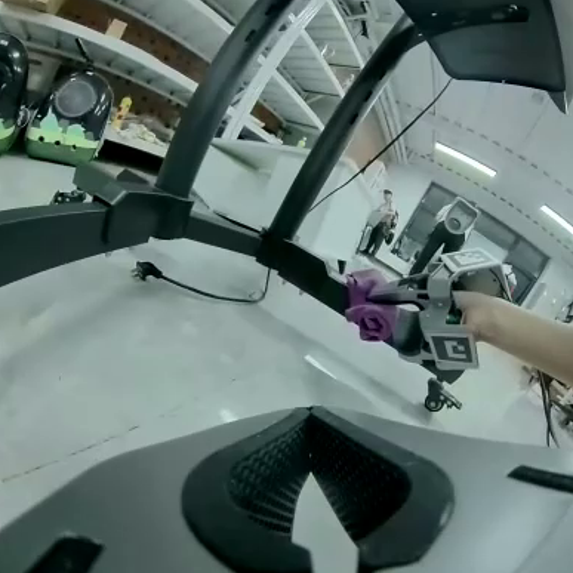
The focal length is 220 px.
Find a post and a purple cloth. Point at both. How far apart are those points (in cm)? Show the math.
Post: at (289, 215), depth ≈ 37.9 cm
Purple cloth: at (375, 320), depth ≈ 31.4 cm
Offset across the image ≈ 22.1 cm
Depth offset = 37.9 - 31.4 = 6.5 cm
Distance = √(offset across the image² + depth offset²) = √(22.1² + 6.5²) = 23.0 cm
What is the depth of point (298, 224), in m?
0.393
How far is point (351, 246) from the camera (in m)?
1.099
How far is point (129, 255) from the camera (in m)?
0.338
